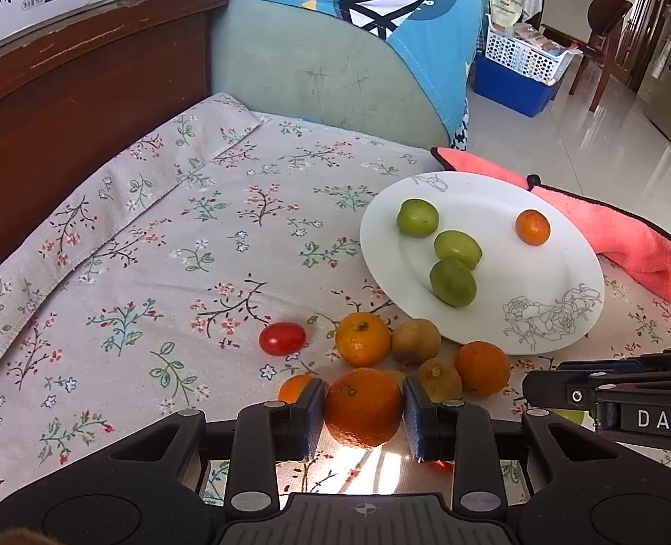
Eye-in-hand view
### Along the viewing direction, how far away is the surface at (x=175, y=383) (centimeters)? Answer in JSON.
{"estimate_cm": 20.7}

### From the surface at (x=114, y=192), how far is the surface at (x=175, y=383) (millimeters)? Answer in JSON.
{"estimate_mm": 187}

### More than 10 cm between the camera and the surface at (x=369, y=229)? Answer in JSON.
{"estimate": true}

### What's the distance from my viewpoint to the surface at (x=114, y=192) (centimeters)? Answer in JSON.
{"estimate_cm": 29.5}

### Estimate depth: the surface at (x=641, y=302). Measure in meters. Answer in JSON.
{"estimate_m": 0.292}

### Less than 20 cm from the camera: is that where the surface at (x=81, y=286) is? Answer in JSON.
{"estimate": false}

